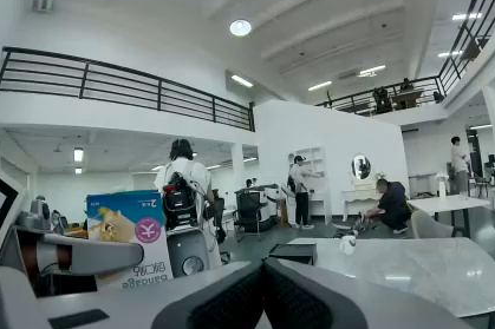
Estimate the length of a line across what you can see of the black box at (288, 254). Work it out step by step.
Actual size ≈ 25.0 cm
Opposite edges: (269, 254), (316, 254)
Size in the image = 316 - 269 = 47 px
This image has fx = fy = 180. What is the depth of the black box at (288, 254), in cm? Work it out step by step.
Depth = focal length · actual size / size in the image = 180 · 25.0 / 47 = 95.7 cm
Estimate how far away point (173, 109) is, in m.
3.689
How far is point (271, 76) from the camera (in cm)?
733.7
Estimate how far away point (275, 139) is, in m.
5.211
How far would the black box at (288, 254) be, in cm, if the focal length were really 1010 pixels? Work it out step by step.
Depth = focal length · actual size / size in the image = 1010 · 25.0 / 47 = 537.2 cm
